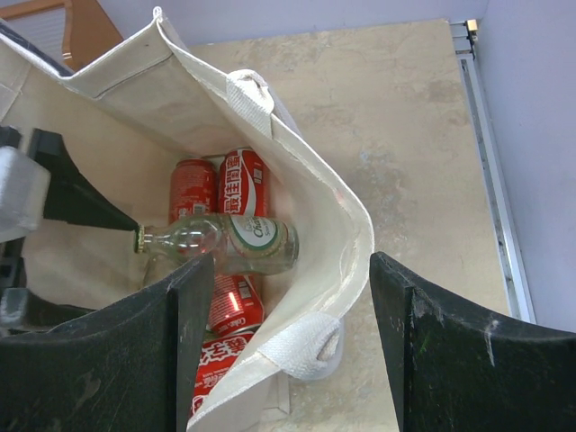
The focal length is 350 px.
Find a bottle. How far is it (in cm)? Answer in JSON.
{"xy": [235, 244], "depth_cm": 35.9}
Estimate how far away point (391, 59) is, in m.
0.563
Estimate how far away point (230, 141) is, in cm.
45.1
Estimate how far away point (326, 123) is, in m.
0.536
